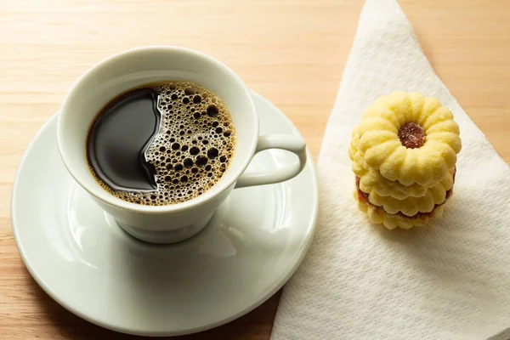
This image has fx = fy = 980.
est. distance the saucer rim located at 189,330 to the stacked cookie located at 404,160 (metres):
0.118
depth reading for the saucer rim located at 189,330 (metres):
0.414
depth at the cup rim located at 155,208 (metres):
0.394
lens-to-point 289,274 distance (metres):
0.429
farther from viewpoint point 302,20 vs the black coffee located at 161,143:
point 302,20
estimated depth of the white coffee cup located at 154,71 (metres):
0.440
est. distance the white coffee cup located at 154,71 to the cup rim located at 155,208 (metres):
0.076
